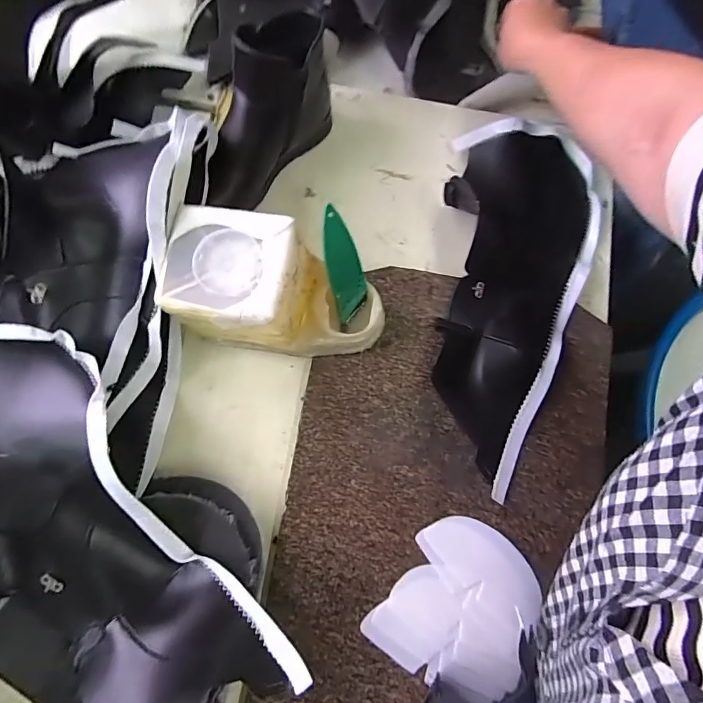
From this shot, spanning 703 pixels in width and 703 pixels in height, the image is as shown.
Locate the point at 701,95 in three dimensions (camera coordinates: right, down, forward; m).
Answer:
(0.249, -0.181, 0.301)

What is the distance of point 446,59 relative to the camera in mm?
612

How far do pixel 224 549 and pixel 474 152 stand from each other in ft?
1.795

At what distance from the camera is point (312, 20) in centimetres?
44.6

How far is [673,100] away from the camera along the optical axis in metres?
0.315

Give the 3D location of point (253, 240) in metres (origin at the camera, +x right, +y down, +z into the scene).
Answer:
(-0.089, -0.102, 0.394)

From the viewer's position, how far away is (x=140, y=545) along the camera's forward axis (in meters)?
0.383

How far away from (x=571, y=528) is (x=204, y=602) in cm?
38.0

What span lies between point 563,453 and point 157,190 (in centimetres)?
49.9

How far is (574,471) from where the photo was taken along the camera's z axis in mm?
468

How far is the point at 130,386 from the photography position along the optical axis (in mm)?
454

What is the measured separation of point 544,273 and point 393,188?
21.8 cm

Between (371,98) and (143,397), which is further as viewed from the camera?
(371,98)

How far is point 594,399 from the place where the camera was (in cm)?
48.6

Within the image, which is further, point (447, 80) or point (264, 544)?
point (447, 80)

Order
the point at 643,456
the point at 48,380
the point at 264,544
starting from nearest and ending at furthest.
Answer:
1. the point at 643,456
2. the point at 48,380
3. the point at 264,544

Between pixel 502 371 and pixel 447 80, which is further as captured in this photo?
pixel 447 80

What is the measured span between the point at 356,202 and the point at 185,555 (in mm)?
439

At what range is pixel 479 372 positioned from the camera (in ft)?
1.570

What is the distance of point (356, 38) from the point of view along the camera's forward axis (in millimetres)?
615

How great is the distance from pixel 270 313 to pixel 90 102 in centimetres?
39.4

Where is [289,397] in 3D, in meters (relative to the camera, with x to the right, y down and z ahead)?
(-0.071, 0.054, 0.494)

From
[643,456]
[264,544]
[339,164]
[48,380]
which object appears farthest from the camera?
[339,164]
